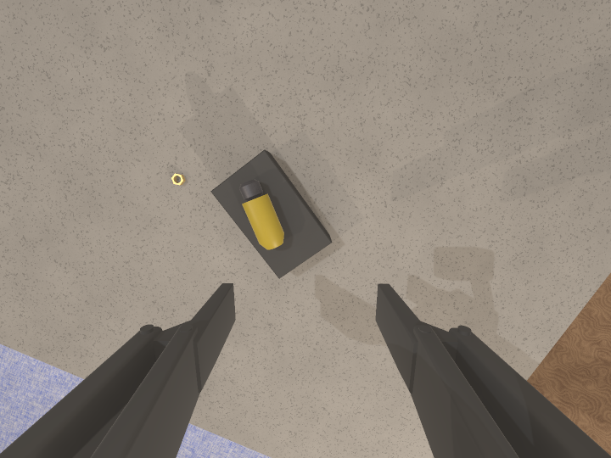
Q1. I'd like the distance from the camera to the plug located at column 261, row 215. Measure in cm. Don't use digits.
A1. twenty centimetres

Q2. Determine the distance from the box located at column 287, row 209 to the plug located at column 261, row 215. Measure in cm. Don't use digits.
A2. three centimetres

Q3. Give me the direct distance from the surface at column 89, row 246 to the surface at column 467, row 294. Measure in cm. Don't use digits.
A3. thirty-eight centimetres

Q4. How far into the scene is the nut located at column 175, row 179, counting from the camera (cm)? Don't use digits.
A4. twenty-four centimetres

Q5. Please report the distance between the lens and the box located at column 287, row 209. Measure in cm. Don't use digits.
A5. twenty-two centimetres

